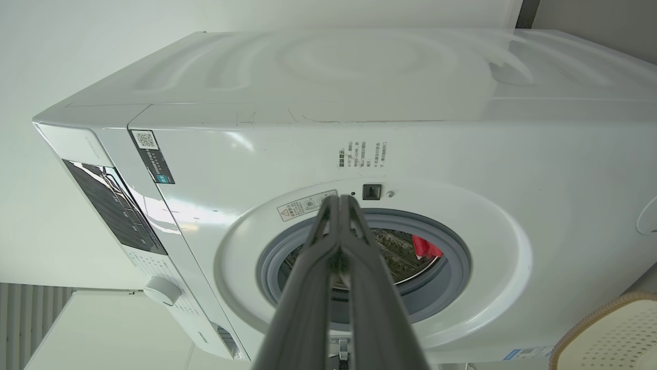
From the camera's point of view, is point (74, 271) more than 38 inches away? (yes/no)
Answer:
yes
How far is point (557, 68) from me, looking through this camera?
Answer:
15.3 inches
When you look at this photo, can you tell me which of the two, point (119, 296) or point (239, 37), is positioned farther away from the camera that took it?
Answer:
point (119, 296)
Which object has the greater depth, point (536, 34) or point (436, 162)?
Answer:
point (536, 34)
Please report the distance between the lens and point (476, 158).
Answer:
10.9 inches
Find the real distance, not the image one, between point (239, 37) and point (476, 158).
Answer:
21.0 inches
